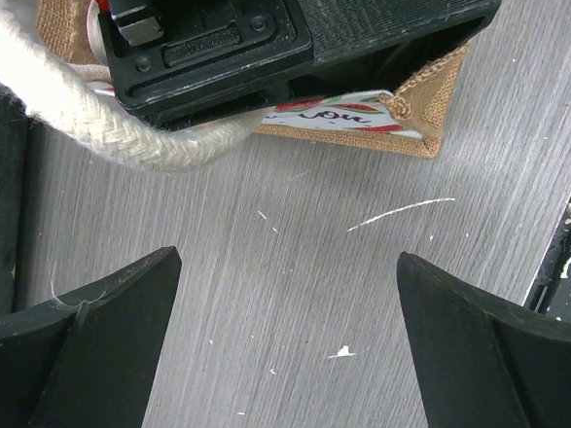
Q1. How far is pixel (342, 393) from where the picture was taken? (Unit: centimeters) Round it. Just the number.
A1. 30

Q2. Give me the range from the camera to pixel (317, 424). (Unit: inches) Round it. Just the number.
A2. 12

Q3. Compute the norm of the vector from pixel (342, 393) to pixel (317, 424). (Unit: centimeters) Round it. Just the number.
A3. 4

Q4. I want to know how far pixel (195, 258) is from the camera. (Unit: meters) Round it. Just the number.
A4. 0.35

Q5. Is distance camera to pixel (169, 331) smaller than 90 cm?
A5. Yes

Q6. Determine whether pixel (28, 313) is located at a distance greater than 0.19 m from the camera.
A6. No

